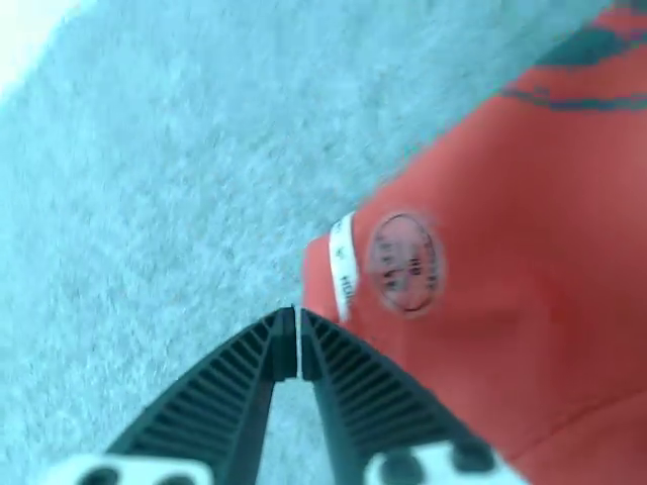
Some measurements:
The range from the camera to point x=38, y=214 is three hundred two millimetres.
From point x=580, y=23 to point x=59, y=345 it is three hundred ten millimetres.
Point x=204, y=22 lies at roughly two hundred sixty-eight millimetres from the camera.
